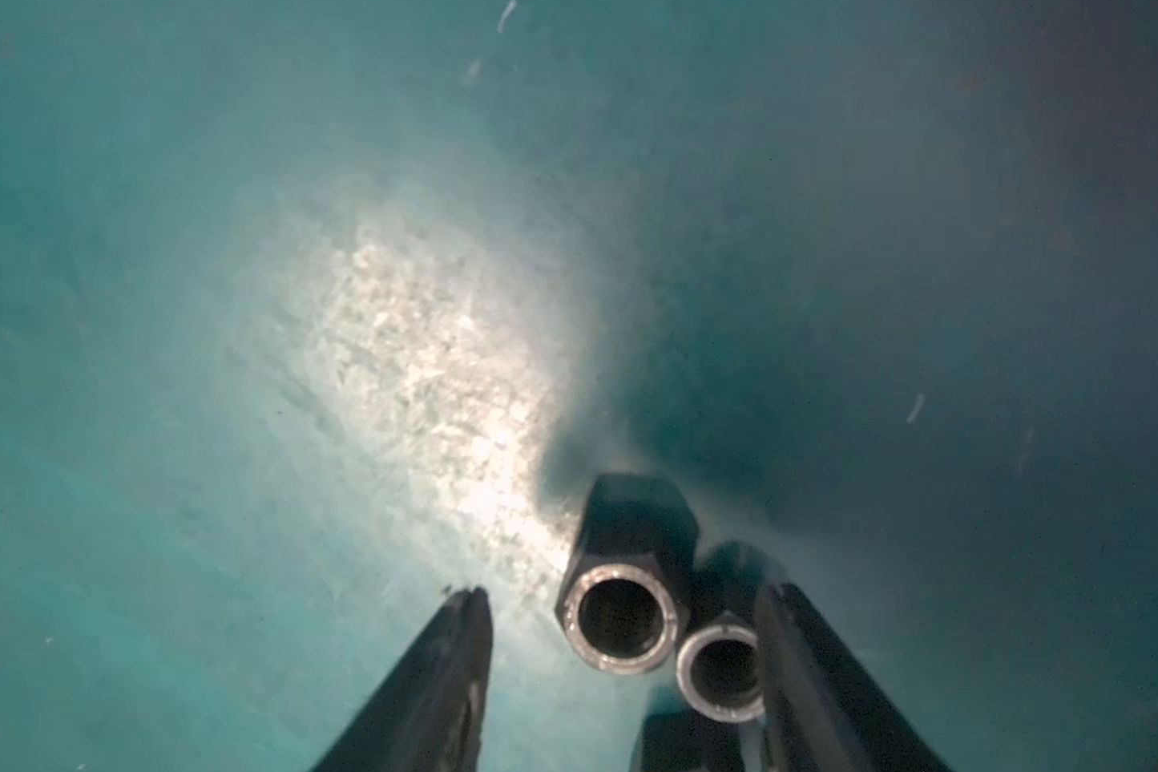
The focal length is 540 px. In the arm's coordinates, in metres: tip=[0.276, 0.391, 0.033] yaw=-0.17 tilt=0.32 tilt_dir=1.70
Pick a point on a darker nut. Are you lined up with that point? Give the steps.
Darker nut: at (624, 612)
Going straight down, the gripper lands at: (615, 613)
Error right in the image: about 0.002 m
Error up in the image: about -0.001 m
Image right, in the arm's axes = (cos(yaw), sin(yaw)) = (cos(-0.17), sin(-0.17)) = (0.986, -0.169)
Image up, in the arm's axes = (-sin(yaw), cos(yaw)) = (0.169, 0.986)
Move = error right * image right + error up * image up = 0.002 * (0.986, -0.169) + (-0.001) * (0.169, 0.986) = (0.002, -0.001) m
Goal = tip + move = (0.276, 0.391) + (0.002, -0.001) = (0.278, 0.390) m
Length of the move = sqrt(0.002^2 + (-0.001)^2) = 0.002 m
Lined up (within 0.02 m)? 0.002 < 0.02, so yes
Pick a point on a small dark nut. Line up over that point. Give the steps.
Small dark nut: at (688, 765)
Going straight down, the gripper lands at: (615, 613)
Error right in the image: about 0.015 m
Error up in the image: about -0.034 m
Image right, in the arm's axes = (cos(yaw), sin(yaw)) = (cos(-0.17), sin(-0.17)) = (0.986, -0.169)
Image up, in the arm's axes = (-sin(yaw), cos(yaw)) = (0.169, 0.986)
Move = error right * image right + error up * image up = 0.015 * (0.986, -0.169) + (-0.034) * (0.169, 0.986) = (0.009, -0.036) m
Goal = tip + move = (0.276, 0.391) + (0.009, -0.036) = (0.285, 0.355) m
Length of the move = sqrt(0.009^2 + (-0.036)^2) = 0.037 m
Lined up to begin with (within 0.02 m)? 0.037 >= 0.02, so no
